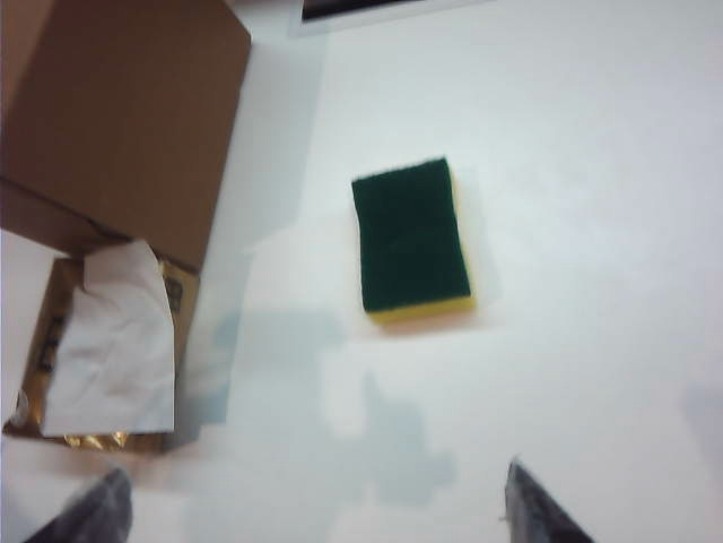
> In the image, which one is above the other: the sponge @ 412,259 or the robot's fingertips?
the sponge @ 412,259
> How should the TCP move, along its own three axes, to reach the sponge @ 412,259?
right by 0.033 metres, down by 0.087 metres and forward by 0.226 metres
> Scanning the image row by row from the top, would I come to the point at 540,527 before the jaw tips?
no
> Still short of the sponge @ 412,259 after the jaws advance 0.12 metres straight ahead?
yes
